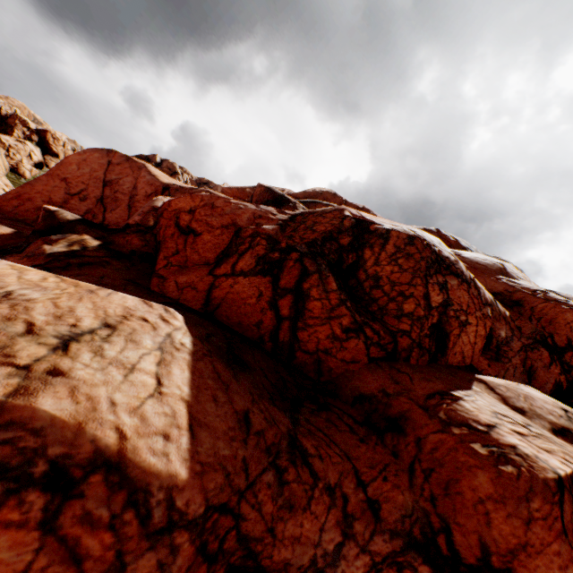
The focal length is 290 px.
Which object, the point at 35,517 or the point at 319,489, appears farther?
the point at 319,489

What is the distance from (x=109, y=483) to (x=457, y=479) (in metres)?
8.28

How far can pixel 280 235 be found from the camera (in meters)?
13.8

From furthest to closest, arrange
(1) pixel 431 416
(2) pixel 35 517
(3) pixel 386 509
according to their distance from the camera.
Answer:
(1) pixel 431 416, (3) pixel 386 509, (2) pixel 35 517

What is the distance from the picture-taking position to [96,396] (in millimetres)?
4867

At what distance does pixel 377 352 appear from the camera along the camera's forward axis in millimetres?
11633

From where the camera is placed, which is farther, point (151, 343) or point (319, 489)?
point (319, 489)

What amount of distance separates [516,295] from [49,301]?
82.1ft

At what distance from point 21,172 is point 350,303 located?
55014 mm

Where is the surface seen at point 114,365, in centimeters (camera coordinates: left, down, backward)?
(327, 150, -543)

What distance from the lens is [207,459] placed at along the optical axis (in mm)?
5480

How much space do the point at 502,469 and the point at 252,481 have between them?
6.48 meters

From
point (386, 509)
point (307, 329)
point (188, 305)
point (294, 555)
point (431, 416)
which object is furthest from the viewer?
point (188, 305)

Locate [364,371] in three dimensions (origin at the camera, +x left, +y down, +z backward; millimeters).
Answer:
(-3068, 3313, -11219)

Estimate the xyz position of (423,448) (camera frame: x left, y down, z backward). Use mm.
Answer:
(-4148, 4936, -8703)

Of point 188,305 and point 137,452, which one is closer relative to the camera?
point 137,452

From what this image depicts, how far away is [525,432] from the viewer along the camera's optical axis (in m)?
8.90

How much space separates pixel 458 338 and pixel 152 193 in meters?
25.5

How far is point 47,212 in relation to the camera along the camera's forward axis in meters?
16.8

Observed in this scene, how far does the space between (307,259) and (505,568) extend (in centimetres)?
1031

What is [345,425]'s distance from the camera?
9.08 m

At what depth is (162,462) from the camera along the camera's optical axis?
16.1ft

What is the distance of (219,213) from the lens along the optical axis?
1442cm
